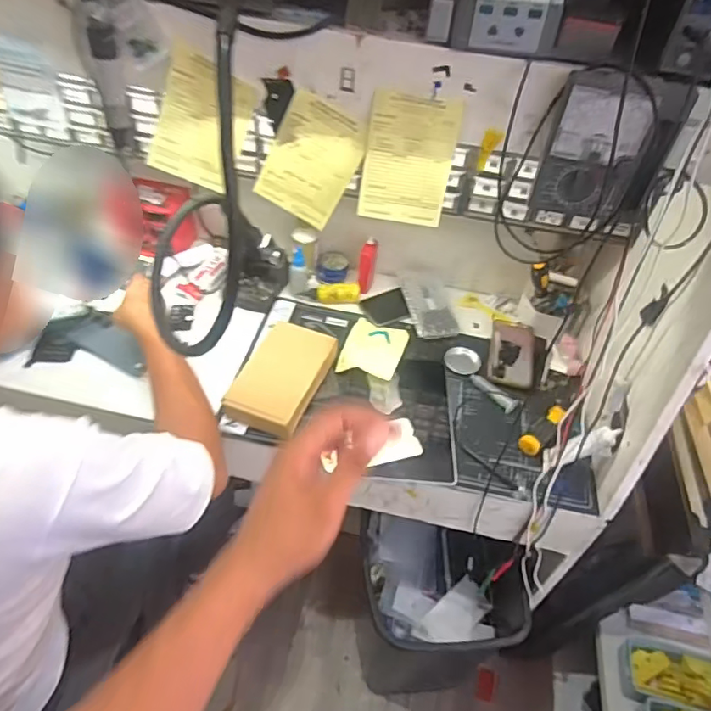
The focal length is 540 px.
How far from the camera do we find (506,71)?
0.580m

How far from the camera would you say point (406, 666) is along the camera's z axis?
1273 mm

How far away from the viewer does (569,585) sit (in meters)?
1.094

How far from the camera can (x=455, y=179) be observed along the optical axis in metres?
0.859

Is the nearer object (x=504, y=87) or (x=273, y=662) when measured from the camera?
(x=504, y=87)

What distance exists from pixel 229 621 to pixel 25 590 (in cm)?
37.1

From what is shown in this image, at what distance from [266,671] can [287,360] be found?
33.25 inches

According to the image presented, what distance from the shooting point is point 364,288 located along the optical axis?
3.563 ft

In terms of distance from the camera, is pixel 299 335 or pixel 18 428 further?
pixel 299 335

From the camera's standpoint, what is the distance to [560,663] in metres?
1.342

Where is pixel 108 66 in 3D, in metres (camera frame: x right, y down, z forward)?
(-0.293, -0.342, 0.640)

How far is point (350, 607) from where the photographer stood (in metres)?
1.369

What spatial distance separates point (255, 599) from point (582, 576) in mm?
911

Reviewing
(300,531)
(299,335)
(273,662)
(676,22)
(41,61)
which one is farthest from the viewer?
(273,662)

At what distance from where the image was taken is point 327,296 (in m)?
1.040

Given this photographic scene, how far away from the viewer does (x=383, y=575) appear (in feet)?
3.767

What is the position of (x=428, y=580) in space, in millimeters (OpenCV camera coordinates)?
(152, 471, 1128)

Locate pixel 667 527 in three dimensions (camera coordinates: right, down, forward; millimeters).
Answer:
(525, 289, 909)

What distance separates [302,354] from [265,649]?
0.833 meters

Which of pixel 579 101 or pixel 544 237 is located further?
pixel 544 237

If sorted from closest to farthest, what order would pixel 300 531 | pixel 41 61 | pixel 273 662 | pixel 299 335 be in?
pixel 300 531 → pixel 41 61 → pixel 299 335 → pixel 273 662

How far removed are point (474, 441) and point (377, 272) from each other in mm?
445

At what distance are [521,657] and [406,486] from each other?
2.547ft
